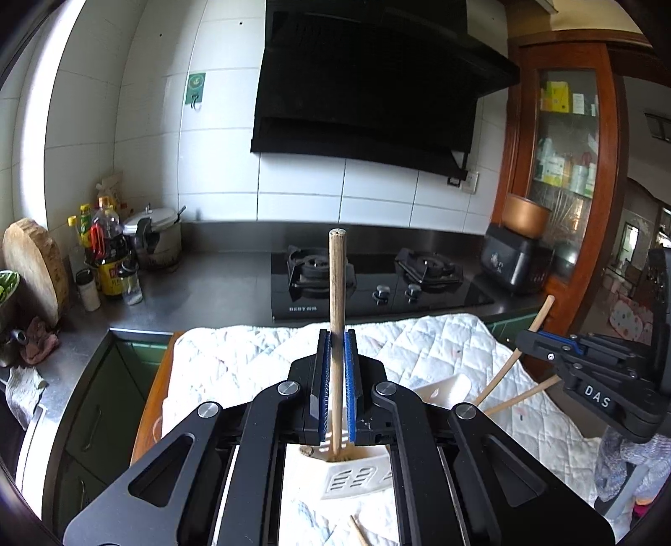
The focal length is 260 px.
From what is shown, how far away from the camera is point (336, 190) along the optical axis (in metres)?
0.990

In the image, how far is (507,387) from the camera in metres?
0.414

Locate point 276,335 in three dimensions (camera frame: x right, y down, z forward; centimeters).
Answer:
(-12.8, 13.2, 51.7)

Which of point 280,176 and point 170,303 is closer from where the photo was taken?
point 170,303

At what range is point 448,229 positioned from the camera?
1.186 m

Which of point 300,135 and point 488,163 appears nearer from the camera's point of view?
point 300,135

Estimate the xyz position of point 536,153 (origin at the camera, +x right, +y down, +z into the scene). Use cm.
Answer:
(99.2, -59.3, 90.9)

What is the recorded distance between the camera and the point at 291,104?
727 mm

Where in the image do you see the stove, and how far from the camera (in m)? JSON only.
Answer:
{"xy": [373, 286], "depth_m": 0.822}

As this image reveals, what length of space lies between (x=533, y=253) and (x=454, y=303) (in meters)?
0.406

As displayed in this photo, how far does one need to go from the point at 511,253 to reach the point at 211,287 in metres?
1.064

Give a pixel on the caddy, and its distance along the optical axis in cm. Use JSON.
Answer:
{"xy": [356, 474], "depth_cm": 19.1}

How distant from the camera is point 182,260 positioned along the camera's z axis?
2.708ft

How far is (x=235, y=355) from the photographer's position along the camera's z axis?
0.446 m

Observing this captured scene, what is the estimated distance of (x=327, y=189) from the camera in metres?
0.977

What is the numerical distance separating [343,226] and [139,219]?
76.8 centimetres

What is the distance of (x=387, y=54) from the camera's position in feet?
2.223

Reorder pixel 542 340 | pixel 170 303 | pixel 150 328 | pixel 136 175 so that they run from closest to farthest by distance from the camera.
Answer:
pixel 542 340 < pixel 150 328 < pixel 170 303 < pixel 136 175

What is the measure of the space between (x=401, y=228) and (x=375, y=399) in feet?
3.540
